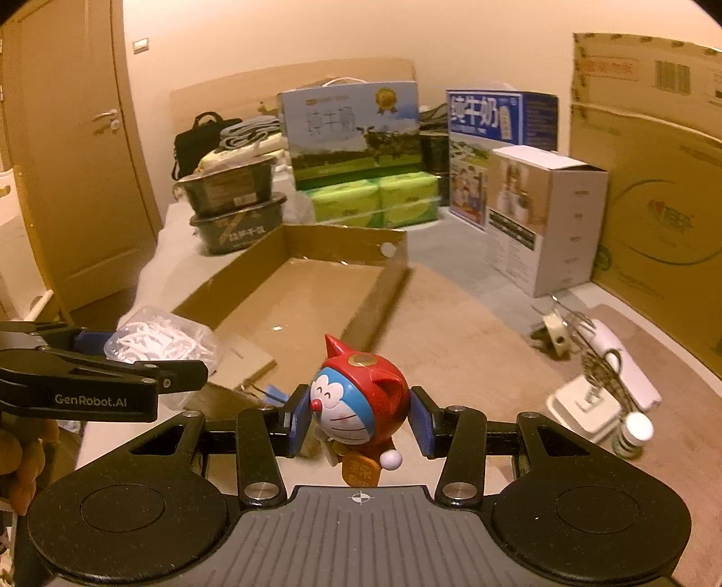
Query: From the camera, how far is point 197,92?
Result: 48.7 inches
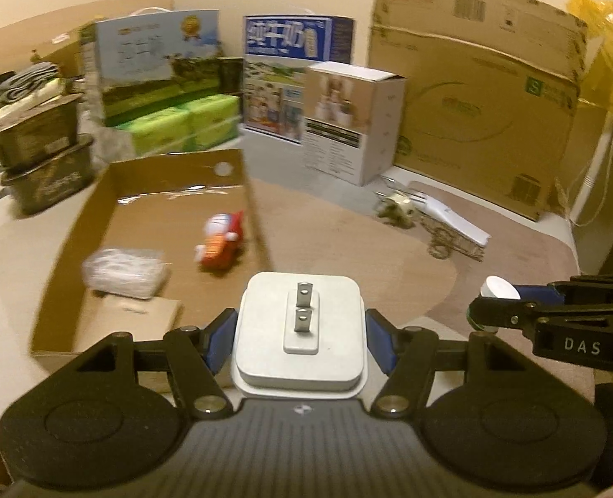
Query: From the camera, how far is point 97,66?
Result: 14.5 inches
